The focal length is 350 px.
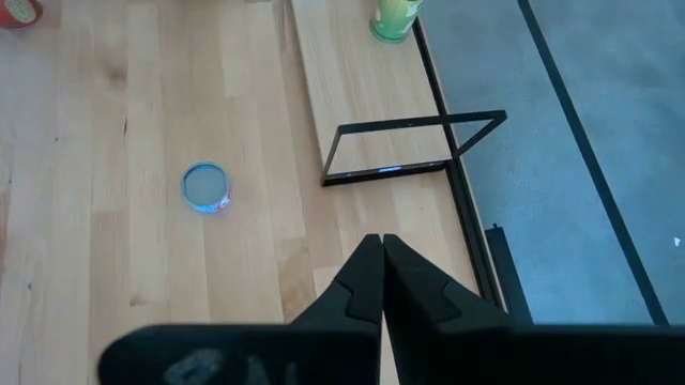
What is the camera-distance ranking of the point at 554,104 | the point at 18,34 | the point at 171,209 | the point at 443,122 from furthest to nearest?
the point at 554,104, the point at 18,34, the point at 171,209, the point at 443,122

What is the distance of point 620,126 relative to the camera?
1796mm

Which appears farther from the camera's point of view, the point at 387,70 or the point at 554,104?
the point at 554,104

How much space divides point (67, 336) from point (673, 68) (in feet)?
9.53

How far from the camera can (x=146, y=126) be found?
1.683 feet

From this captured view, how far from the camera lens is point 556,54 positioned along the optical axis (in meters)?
1.88

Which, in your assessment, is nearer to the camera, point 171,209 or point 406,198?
point 171,209

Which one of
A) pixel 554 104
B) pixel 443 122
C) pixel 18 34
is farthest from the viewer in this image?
pixel 554 104

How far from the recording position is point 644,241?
1.60 meters

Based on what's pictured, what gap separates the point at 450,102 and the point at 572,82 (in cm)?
75.5

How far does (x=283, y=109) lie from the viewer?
55.8 centimetres

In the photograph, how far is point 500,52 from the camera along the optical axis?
5.954 feet

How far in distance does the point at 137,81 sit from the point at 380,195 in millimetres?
415

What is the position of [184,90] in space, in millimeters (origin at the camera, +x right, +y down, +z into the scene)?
(-246, -159, 540)

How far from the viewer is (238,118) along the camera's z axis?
1.775ft

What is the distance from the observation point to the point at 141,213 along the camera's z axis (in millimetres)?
475

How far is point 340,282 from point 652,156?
2345 millimetres

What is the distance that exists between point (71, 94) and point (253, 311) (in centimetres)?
41.9

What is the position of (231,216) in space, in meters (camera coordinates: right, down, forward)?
(-0.156, 0.036, 0.494)

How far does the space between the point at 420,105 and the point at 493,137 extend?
4.079 feet

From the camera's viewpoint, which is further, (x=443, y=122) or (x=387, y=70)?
(x=387, y=70)

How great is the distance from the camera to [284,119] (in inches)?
21.76

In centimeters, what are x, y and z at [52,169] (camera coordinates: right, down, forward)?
(-39.8, -3.1, 47.3)
